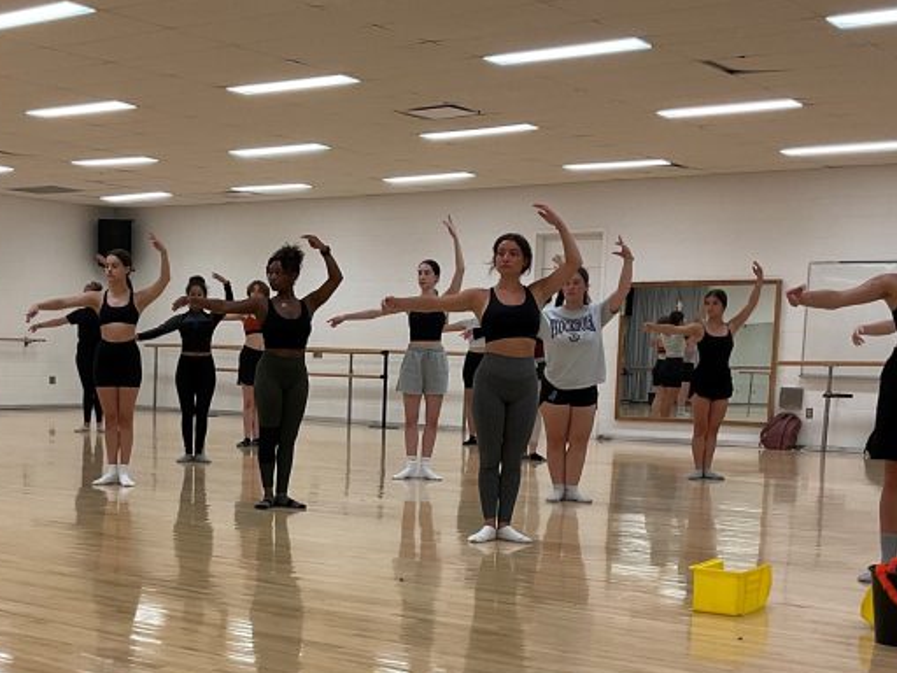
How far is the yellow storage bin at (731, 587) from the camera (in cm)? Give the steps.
Endpoints: (689, 586), (771, 586)
Physical size ≈ 30.8 cm
Apparent size = 771 − 689 = 82 px
Focal length ≈ 1390 px
Depth = focal length × physical size / apparent size = 1390 × 30.8 / 82 = 522.1 cm
